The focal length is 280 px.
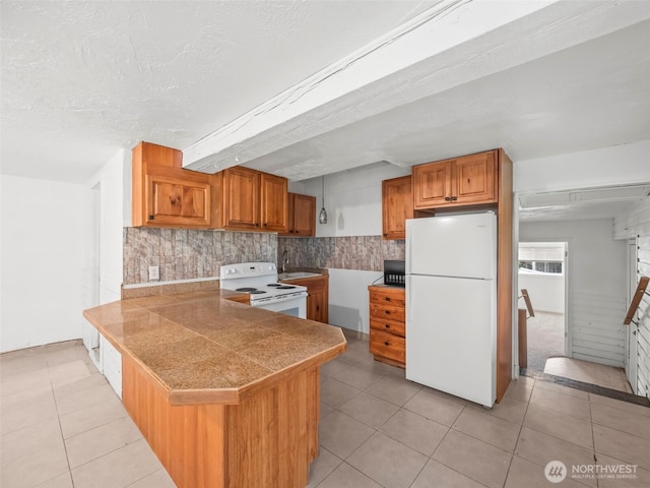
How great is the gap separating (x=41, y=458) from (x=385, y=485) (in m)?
2.23

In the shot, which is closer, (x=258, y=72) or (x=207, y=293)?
(x=258, y=72)

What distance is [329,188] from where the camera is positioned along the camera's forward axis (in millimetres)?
4602

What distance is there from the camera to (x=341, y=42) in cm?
118

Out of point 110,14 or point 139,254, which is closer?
point 110,14

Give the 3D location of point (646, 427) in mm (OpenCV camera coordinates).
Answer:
(2449, 1396, 2117)

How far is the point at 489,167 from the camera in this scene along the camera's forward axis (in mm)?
2482

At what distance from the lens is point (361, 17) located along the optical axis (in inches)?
41.4

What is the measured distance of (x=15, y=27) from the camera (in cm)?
109

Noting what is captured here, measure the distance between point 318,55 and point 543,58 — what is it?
107 centimetres

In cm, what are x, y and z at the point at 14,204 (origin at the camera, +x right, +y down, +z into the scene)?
(-387, -49, 347)

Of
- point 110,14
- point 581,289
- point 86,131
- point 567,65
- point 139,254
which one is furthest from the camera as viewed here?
point 581,289

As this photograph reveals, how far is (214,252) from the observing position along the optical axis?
10.2ft

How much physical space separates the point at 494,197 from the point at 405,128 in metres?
1.07

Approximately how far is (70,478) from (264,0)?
2.72 metres

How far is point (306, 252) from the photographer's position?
16.2 feet

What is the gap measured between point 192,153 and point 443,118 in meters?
2.01

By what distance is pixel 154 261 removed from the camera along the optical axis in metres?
2.61

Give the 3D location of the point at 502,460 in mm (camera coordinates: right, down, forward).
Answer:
(1160, 1413, 1819)

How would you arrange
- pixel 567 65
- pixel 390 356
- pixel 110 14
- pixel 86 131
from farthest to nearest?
1. pixel 390 356
2. pixel 86 131
3. pixel 567 65
4. pixel 110 14

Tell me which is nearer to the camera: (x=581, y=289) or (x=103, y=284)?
(x=103, y=284)

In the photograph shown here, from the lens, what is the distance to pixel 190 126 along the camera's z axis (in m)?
2.04

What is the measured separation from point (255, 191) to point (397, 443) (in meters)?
2.66
